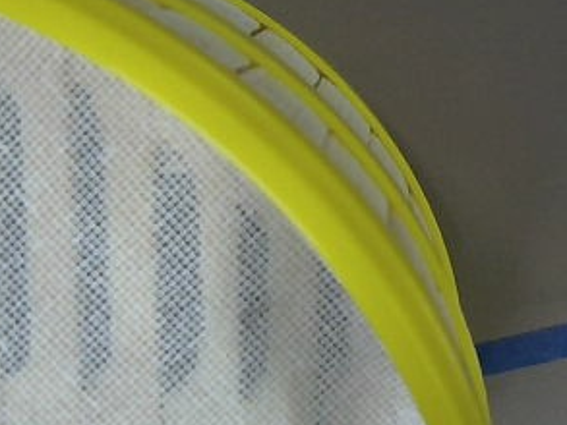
In camera coordinates, pixel 157,395 has a depth of 0.156m.
Given pixel 206,296 and pixel 511,157, the farther one from the lens is pixel 511,157.
Pixel 157,80 appears at a camera distance of 0.112m.
